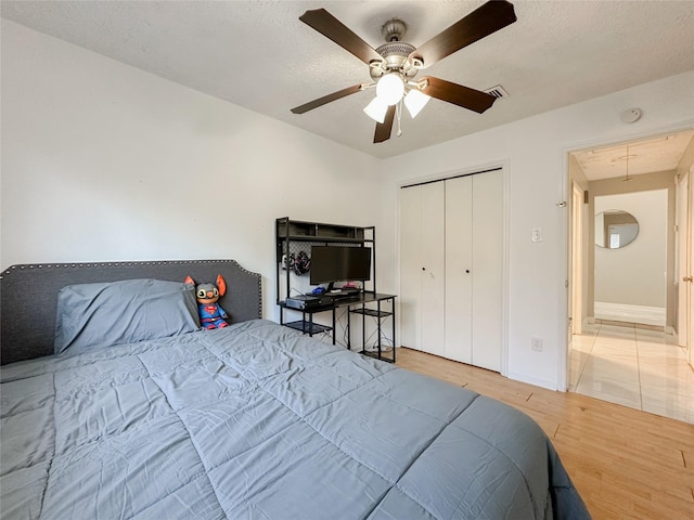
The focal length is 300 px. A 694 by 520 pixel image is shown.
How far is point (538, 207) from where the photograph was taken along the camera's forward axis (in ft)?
9.16

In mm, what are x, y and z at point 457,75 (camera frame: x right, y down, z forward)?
(792, -1330, 2156)

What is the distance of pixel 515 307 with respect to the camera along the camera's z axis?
2928mm

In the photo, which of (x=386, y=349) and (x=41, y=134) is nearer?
(x=41, y=134)

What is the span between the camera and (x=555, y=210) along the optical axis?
8.84 feet

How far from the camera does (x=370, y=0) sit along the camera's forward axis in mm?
1526

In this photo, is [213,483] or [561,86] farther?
[561,86]

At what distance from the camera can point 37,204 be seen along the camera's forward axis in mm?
1749

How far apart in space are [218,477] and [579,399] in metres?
2.99

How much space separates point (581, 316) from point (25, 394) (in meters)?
6.23

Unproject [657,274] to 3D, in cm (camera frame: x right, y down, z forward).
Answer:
(555, 26, 536)

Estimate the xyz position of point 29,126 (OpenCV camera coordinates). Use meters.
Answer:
(-1.83, -0.77, 1.73)

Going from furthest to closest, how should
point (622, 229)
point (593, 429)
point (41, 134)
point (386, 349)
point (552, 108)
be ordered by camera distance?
point (622, 229), point (386, 349), point (552, 108), point (593, 429), point (41, 134)

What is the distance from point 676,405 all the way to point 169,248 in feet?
13.6

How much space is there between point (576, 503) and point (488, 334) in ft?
7.43

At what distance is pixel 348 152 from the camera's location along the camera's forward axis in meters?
3.63

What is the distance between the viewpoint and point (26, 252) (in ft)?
5.63

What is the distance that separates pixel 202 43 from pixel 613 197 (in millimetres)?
7052

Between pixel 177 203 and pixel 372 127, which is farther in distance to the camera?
pixel 372 127

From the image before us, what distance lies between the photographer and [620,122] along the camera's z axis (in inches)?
94.2

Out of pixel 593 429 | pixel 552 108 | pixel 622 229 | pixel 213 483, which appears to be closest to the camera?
pixel 213 483

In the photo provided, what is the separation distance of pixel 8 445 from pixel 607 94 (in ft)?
12.8

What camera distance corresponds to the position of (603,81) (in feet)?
7.34
